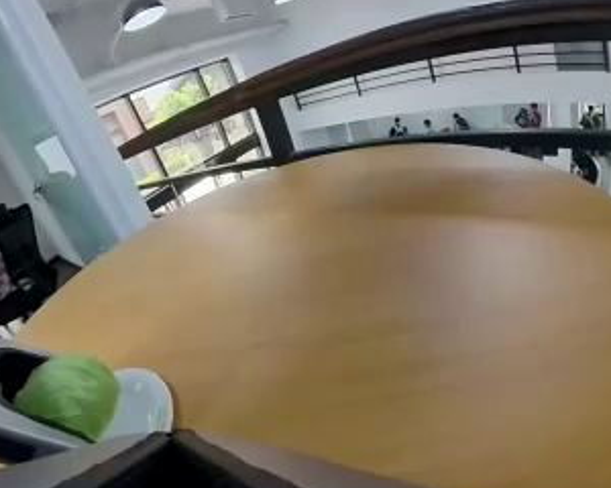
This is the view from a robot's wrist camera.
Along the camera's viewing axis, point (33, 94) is 80.6 centimetres out.
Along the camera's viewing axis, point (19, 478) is 3.6 centimetres out.
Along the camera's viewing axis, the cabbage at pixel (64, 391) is 15.4 centimetres out.
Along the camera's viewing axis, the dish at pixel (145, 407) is 22.5 centimetres out.
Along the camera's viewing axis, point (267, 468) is 6.8 centimetres out.
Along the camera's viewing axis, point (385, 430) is 19.0 centimetres out.
